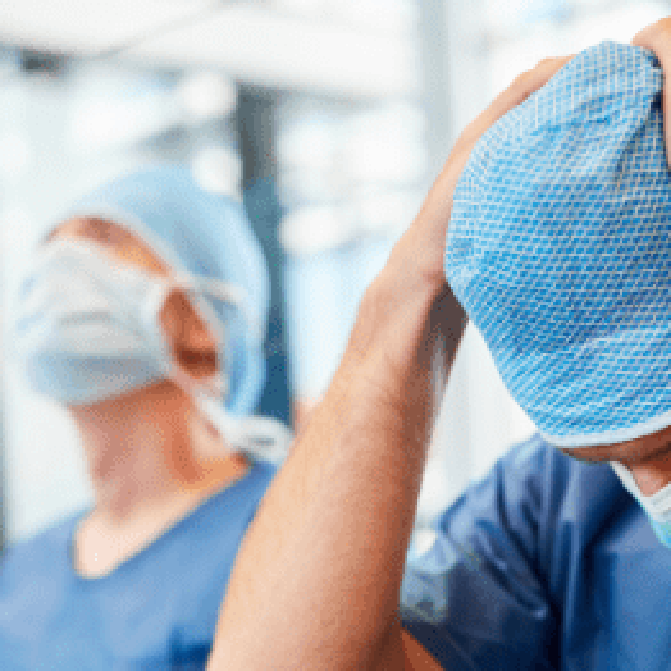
Relative to the camera, the blue surgical cap @ (590, 257) sits at a depth of 1.23 meters.
